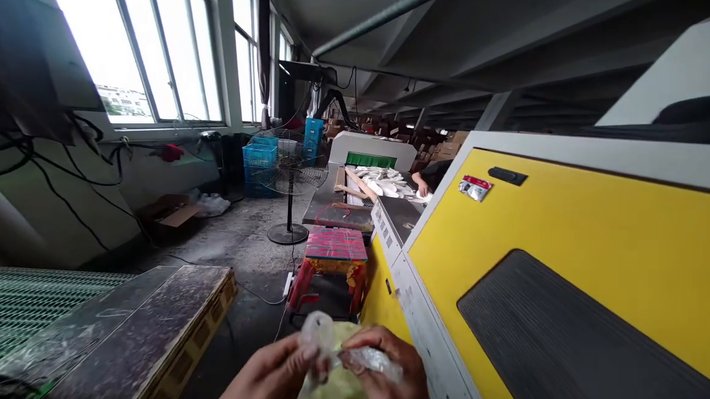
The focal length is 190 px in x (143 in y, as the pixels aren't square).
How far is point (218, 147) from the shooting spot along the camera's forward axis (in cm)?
215.2

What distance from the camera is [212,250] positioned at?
1738 mm

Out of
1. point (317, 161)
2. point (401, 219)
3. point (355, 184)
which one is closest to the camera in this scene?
point (401, 219)

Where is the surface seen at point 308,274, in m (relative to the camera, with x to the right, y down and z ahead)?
(-0.243, 0.512, 0.984)

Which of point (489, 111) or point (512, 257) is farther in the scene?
point (489, 111)

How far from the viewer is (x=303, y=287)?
1.015 meters

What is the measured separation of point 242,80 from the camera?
2.860 m

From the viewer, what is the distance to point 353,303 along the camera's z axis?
43.81 inches

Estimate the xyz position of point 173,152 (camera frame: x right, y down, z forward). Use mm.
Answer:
(-1754, -600, 1790)

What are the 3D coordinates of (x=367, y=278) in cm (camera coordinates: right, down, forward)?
(7.8, 65.2, 121.1)

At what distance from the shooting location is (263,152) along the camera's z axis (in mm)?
2626

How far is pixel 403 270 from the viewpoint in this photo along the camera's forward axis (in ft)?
2.467

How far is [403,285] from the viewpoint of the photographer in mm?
728

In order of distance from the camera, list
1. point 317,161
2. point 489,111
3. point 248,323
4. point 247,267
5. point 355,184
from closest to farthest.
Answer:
point 248,323 → point 247,267 → point 355,184 → point 317,161 → point 489,111

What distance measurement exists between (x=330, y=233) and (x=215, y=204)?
179.8 centimetres

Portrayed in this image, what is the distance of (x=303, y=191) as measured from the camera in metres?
3.261

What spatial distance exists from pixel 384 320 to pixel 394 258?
0.337 meters

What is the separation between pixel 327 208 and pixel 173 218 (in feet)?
5.402

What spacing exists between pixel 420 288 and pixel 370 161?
9.101 ft

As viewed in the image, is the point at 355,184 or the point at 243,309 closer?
the point at 243,309

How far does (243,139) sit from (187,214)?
6.162 ft

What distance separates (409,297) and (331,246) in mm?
487

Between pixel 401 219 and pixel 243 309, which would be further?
pixel 243 309
